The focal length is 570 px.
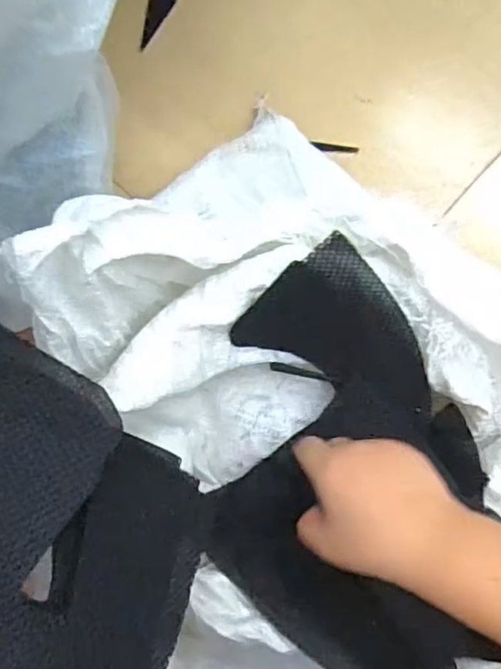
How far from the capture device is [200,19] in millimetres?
574

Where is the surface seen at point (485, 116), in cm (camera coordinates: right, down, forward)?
(22.0, -20.4, 53.7)

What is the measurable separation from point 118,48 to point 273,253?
31.6 centimetres

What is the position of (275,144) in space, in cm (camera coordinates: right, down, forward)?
(2.3, -17.0, 50.6)

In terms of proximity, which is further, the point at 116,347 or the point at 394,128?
the point at 394,128

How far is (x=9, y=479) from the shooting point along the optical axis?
27.1 cm

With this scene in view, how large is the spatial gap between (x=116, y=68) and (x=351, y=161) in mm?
254

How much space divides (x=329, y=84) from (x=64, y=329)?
14.66 inches

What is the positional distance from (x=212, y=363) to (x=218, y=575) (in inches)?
5.93

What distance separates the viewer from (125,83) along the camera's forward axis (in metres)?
0.567

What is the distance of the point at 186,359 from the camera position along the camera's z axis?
0.396 m

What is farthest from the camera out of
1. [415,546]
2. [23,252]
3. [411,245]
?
[411,245]

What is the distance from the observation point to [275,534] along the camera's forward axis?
428 mm

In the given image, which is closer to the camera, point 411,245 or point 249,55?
point 411,245

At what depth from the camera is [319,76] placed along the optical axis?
0.561 m

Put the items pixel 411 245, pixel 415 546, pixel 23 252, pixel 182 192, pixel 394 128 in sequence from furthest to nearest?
pixel 394 128 → pixel 182 192 → pixel 411 245 → pixel 415 546 → pixel 23 252

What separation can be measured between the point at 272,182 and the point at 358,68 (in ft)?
0.534

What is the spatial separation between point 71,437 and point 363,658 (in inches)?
10.22

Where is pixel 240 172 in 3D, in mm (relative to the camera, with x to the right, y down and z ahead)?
(-9, -142, 499)

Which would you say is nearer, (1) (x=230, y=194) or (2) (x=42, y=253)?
(2) (x=42, y=253)

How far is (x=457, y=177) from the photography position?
0.521 metres

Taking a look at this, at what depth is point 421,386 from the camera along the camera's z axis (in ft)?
1.410

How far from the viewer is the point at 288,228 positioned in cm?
41.7
